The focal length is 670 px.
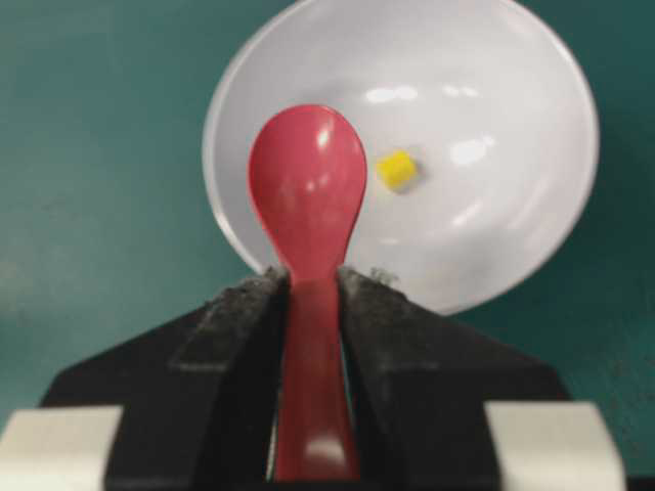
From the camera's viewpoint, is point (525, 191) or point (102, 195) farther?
point (102, 195)

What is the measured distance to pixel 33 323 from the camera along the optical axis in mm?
329

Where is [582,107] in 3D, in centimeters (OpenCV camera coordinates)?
(10.3, -5.9, 26.3)

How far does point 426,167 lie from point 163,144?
5.42 inches

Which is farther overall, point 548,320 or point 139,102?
point 139,102

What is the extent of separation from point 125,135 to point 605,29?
0.832ft

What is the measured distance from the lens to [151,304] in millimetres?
324

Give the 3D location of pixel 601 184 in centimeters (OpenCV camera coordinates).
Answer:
(13.1, -3.3, 31.3)

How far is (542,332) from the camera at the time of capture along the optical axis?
0.973 feet

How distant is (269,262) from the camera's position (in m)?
0.260

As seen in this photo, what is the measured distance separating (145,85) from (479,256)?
0.664 ft

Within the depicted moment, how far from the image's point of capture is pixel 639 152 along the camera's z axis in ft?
1.034

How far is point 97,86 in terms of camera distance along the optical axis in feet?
1.191

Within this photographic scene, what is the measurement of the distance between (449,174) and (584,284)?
0.259 ft

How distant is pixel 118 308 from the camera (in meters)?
0.326

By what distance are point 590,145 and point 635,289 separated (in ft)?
0.259

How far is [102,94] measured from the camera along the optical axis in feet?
1.185

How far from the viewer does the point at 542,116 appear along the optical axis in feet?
0.927

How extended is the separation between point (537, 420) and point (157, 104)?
0.318 m

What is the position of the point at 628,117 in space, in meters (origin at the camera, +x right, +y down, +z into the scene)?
(0.147, -0.067, 0.321)

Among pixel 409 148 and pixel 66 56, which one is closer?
pixel 409 148
